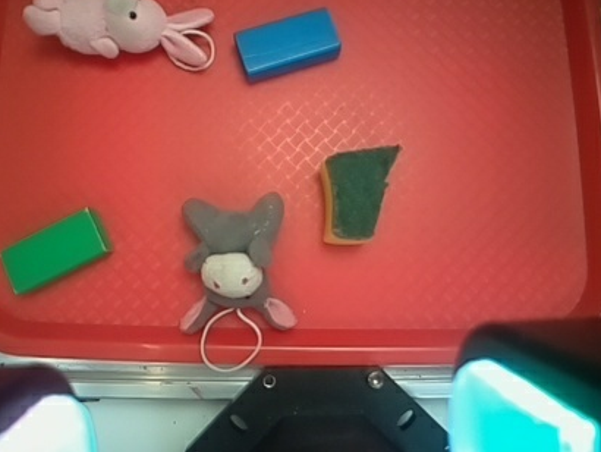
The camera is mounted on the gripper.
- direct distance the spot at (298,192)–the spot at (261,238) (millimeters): 46
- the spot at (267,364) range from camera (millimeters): 272
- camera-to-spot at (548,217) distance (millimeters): 295
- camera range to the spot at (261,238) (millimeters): 255
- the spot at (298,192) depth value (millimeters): 288
